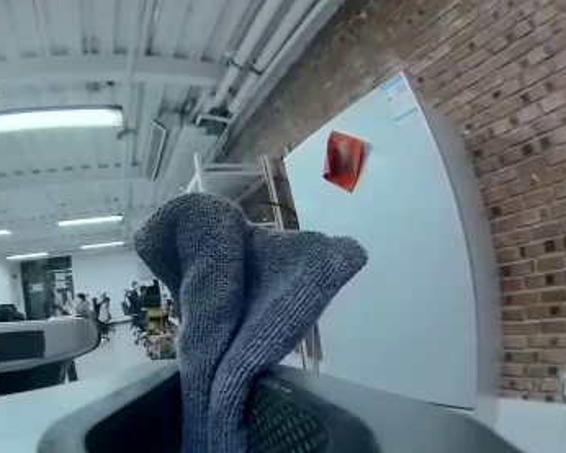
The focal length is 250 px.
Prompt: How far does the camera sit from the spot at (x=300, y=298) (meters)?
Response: 0.09 m.

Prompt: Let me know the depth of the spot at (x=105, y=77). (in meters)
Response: 1.35 m.

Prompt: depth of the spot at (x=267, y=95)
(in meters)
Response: 2.01 m.

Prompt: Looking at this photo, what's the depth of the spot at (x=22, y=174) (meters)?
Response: 2.09 m.

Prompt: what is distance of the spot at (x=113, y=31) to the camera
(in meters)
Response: 1.22 m.

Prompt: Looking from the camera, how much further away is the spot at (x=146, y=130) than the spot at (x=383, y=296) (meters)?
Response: 1.72 m.

